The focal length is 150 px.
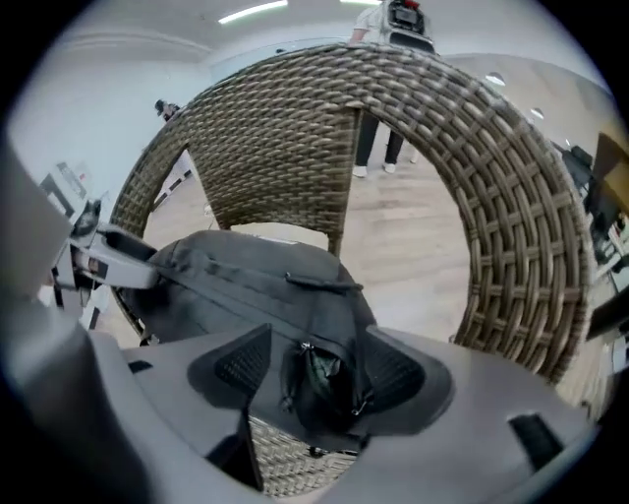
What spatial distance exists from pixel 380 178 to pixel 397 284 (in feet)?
3.244

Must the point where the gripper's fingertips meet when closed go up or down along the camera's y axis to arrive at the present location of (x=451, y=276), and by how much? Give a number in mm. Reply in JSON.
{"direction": "down", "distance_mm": 66}

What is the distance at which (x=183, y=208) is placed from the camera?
140.1 cm

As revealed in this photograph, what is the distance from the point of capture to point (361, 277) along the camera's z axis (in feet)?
2.272

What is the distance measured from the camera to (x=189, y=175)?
2022mm

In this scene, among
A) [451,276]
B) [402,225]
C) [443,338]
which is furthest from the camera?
[402,225]

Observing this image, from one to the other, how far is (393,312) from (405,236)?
45.2 centimetres

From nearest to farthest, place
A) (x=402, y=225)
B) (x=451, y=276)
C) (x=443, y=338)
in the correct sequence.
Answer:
(x=443, y=338) < (x=451, y=276) < (x=402, y=225)

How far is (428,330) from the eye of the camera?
0.508m

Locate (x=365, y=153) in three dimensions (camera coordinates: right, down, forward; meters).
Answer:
(0.387, -0.820, 1.044)

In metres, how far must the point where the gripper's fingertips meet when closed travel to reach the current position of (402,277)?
0.699

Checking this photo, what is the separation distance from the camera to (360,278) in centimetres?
69.0

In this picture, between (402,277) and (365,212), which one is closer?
(402,277)

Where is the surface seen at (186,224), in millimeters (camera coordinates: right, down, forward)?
(-1309, -284, 1174)

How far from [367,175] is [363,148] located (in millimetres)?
264

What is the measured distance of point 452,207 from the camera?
2.947ft

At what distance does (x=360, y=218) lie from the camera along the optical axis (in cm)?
91.4

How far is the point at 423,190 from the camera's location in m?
1.041

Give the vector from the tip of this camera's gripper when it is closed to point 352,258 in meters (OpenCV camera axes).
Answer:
(0.186, -0.027, 0.647)

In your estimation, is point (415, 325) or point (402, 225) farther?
point (402, 225)

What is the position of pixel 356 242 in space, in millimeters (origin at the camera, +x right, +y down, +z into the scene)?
(215, -60, 808)

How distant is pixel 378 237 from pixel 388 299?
1.178 ft

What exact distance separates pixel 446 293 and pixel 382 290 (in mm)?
338

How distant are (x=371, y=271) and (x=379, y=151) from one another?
5.778ft

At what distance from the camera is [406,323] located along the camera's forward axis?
0.544m
